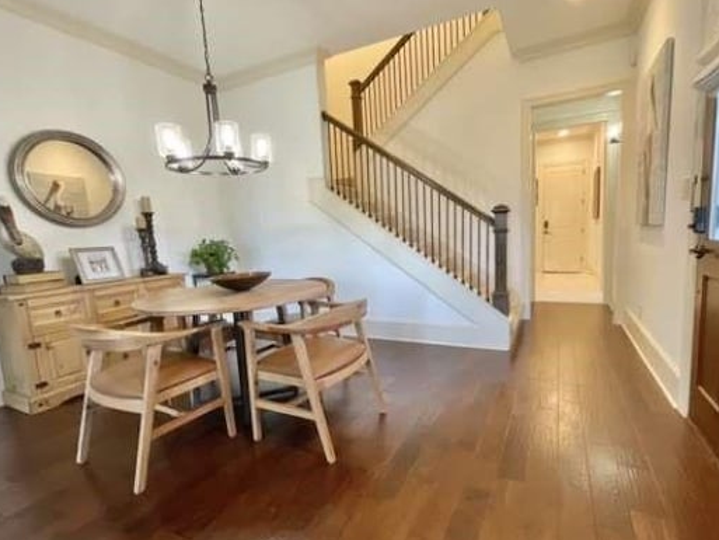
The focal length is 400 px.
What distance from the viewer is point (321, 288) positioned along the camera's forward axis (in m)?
2.48

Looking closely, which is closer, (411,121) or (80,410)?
(80,410)

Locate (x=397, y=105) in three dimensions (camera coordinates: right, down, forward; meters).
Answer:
(0.48, -1.99, 4.84)

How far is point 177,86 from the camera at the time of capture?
4187 mm

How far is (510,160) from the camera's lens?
4.19 metres

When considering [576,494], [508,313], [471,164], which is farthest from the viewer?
[471,164]

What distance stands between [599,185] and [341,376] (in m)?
6.28

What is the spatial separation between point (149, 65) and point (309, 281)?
9.27ft

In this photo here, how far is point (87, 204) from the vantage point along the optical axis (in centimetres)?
342

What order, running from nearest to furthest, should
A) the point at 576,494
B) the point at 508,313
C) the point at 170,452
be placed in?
the point at 576,494 → the point at 170,452 → the point at 508,313

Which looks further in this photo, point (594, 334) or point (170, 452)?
point (594, 334)

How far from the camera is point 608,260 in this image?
4806mm

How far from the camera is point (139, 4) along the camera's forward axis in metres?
3.15

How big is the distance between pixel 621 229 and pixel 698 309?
89.3 inches

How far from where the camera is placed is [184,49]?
3881 mm

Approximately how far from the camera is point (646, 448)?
1.76 meters

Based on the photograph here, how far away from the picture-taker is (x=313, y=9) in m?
3.30

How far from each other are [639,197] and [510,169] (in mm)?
1358

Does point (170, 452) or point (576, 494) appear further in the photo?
point (170, 452)

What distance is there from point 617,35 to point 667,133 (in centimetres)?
181

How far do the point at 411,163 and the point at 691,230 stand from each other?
3221mm

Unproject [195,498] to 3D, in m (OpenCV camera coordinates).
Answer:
(-0.68, 0.96, 1.68)

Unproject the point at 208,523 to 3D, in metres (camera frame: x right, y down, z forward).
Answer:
(-0.57, 0.97, 1.52)
